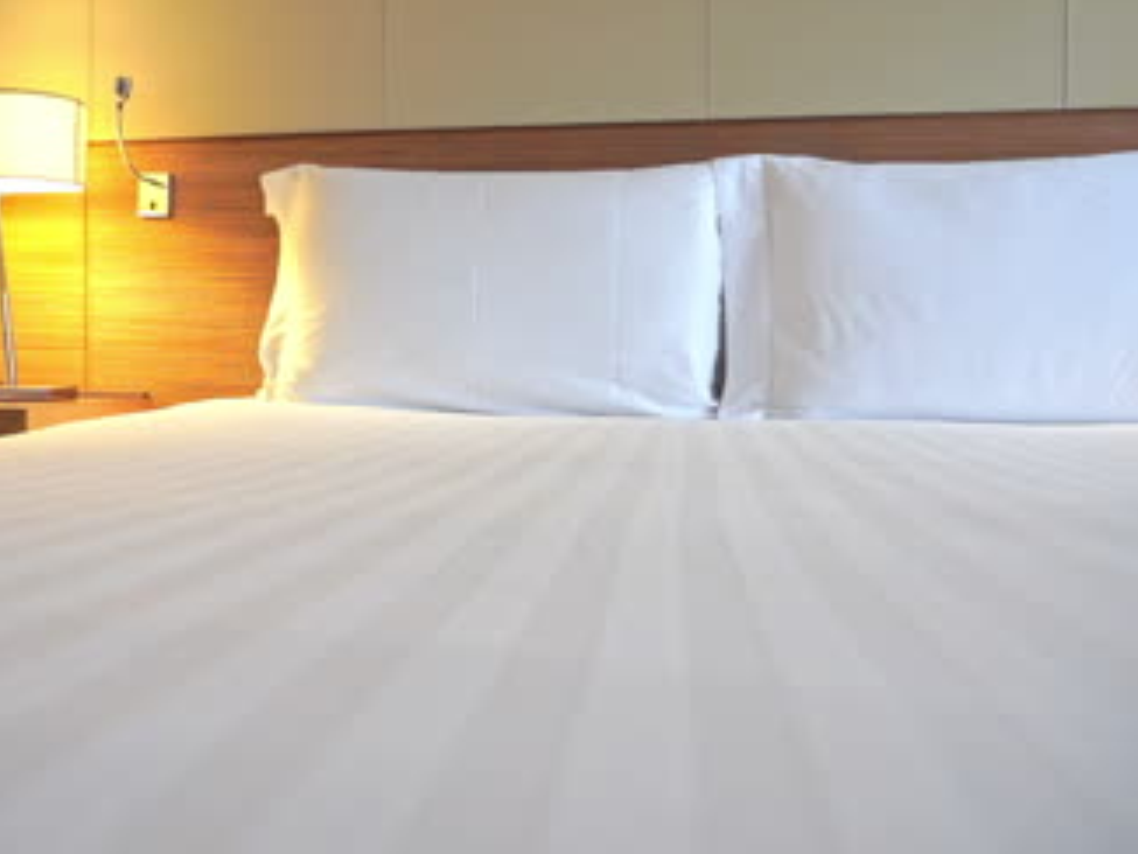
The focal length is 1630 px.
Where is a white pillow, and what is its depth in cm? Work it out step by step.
Position in the image: (495, 292)
Opposite edges: (274, 288), (719, 292)
Size in the image = sqrt((719 - 274)**2 + (292 - 288)**2) = 445 px
Physical size ~ 64.5 cm
Depth = focal length * physical size / size in the image = 1630 * 64.5 / 445 = 236.3 cm
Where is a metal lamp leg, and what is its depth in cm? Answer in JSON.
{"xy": [1, 288], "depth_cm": 275.7}
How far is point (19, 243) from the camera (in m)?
2.884
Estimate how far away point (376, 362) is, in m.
2.352
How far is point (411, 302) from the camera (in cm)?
236.7
